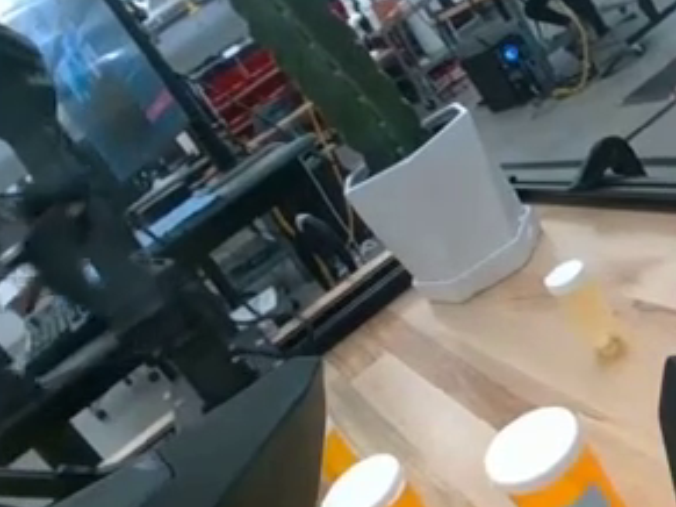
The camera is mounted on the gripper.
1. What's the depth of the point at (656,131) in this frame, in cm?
~341.9 centimeters
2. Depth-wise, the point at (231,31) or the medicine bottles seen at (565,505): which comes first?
the medicine bottles seen at (565,505)
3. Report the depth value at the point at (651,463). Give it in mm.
~354 millimeters
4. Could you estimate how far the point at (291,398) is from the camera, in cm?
~9.2 centimeters
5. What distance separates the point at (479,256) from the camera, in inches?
~26.2 inches
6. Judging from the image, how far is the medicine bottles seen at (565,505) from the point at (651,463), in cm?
~7.8 centimeters
